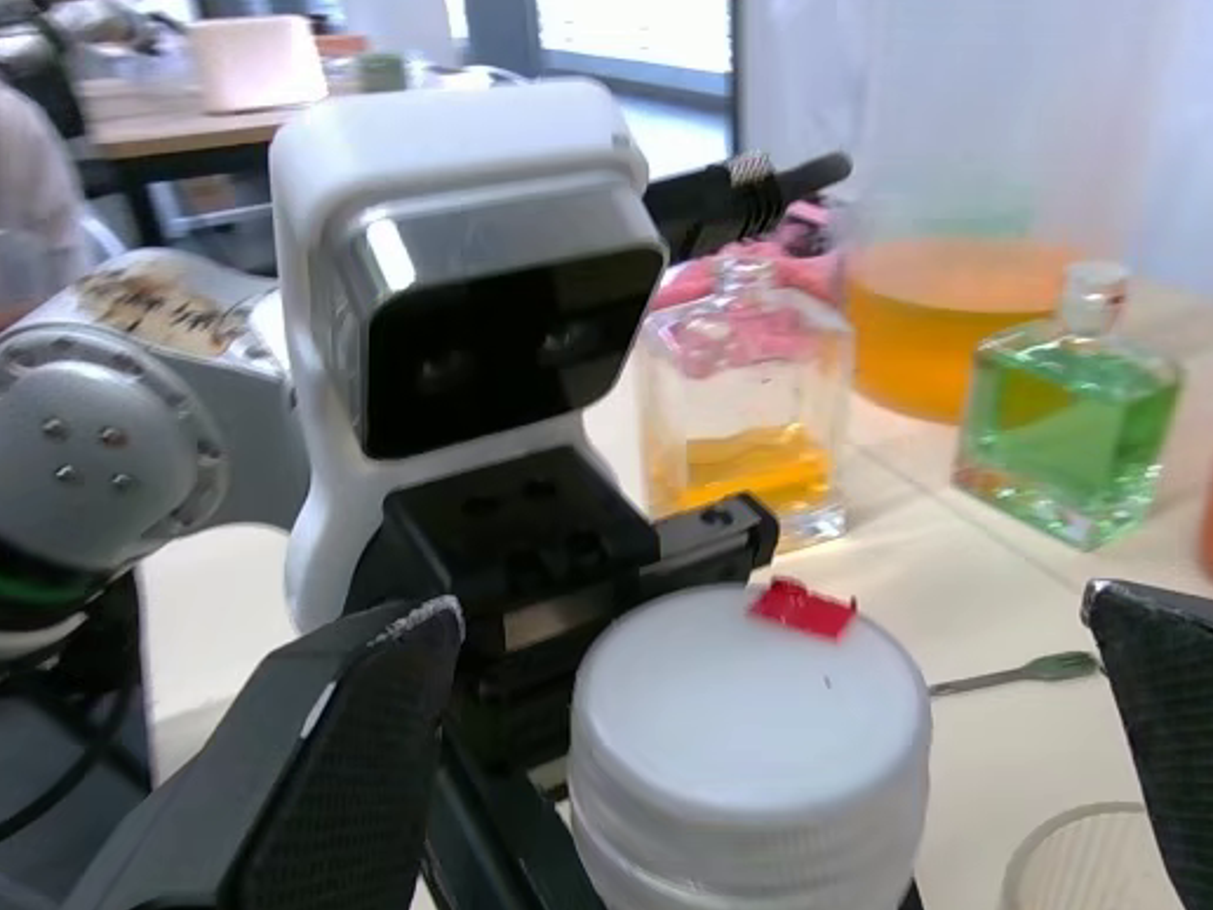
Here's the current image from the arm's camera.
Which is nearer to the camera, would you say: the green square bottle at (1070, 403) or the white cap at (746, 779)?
The white cap.

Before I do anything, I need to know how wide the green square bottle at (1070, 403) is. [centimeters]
About 9.4 centimeters.

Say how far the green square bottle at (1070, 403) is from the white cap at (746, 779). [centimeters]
About 39.4 centimeters.

